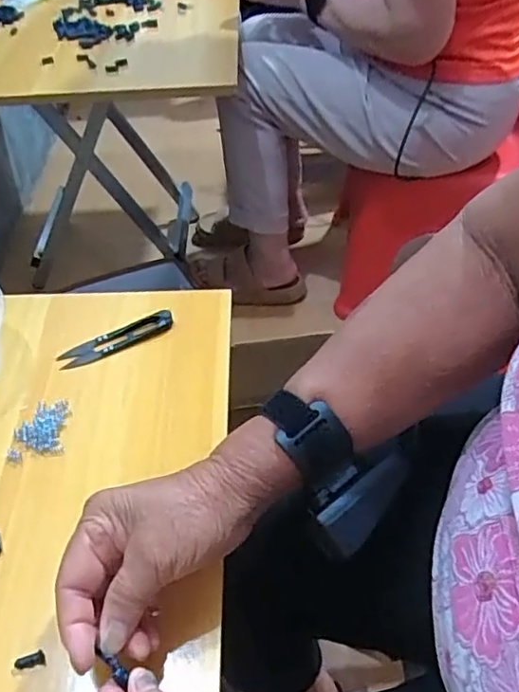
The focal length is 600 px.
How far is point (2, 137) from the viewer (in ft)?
4.53

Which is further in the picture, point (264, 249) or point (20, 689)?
point (264, 249)

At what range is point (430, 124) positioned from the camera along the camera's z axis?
3.117 feet

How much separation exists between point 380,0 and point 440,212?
0.35 m

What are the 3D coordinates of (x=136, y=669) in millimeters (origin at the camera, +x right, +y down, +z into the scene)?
(-64, 168, 293)

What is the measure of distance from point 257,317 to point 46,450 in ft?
2.82

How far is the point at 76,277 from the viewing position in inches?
54.12

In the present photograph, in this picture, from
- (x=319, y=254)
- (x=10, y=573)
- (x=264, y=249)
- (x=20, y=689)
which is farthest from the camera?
(x=319, y=254)

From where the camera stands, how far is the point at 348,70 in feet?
3.27

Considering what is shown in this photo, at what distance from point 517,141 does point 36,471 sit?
0.99m

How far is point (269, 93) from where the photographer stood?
1027 mm

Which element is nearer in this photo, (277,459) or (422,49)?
(277,459)

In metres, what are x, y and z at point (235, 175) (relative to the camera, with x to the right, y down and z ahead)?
(-0.048, -0.309, 1.122)

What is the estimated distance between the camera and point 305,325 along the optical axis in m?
1.28

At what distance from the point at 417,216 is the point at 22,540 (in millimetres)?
912

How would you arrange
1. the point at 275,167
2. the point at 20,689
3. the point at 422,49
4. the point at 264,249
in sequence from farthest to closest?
the point at 264,249, the point at 275,167, the point at 422,49, the point at 20,689

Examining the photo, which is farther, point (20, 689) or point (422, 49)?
point (422, 49)

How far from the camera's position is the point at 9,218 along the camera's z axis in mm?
1401

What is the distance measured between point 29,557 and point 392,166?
2.759 feet

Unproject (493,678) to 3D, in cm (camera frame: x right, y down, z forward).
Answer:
(10.9, 15.7, 28.0)

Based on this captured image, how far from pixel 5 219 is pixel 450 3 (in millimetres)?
1011

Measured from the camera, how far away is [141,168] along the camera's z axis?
4.459ft

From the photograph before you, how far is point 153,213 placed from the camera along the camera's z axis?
151.7cm
